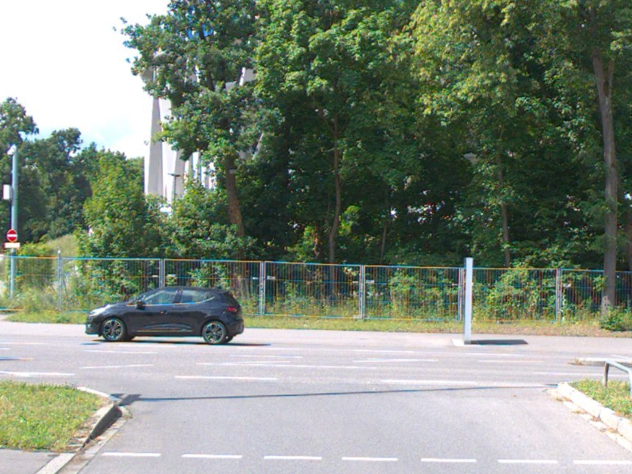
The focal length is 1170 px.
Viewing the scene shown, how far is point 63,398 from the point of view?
13315 millimetres

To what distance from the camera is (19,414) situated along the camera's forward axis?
12104 millimetres

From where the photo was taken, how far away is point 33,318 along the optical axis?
133ft

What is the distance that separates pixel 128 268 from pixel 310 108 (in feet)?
30.7

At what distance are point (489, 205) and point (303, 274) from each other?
8.10 m

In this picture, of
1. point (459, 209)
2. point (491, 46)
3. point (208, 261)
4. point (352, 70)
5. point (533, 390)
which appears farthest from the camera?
point (352, 70)

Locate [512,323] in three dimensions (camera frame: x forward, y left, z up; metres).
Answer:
(40.32, -6.84, -2.86)

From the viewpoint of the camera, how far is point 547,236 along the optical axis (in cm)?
4360

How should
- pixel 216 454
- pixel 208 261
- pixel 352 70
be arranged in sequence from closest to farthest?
pixel 216 454 → pixel 208 261 → pixel 352 70

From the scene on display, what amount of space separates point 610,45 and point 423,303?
11427 millimetres

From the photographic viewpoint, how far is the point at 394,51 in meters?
42.4

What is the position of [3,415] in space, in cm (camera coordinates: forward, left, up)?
(1197, 308, -170)

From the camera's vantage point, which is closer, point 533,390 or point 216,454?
point 216,454

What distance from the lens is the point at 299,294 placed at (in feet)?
142

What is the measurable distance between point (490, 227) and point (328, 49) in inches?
344

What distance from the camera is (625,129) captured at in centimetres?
4650

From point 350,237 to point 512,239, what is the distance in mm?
6911

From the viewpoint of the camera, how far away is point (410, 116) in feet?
154

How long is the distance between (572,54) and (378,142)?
26.8ft

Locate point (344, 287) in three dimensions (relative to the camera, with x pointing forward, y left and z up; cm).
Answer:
(4818, -115, -198)

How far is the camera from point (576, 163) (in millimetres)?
45124

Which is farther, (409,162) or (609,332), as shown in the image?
(409,162)

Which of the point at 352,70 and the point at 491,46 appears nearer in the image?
the point at 491,46
